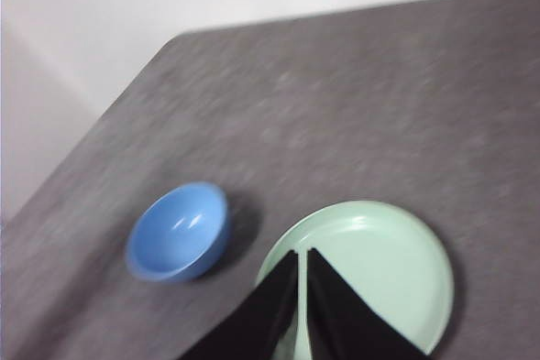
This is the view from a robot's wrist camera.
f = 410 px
(1) remaining fingertip advance to the green plate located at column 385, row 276? Roughly is fine.
Solution: 25 cm
(2) wrist view, fingers at the green plate, up or down?
Solution: Down
(3) how far left or right do the fingers have to go to be in line with the green plate
Roughly is fine.
Solution: Right 9 cm
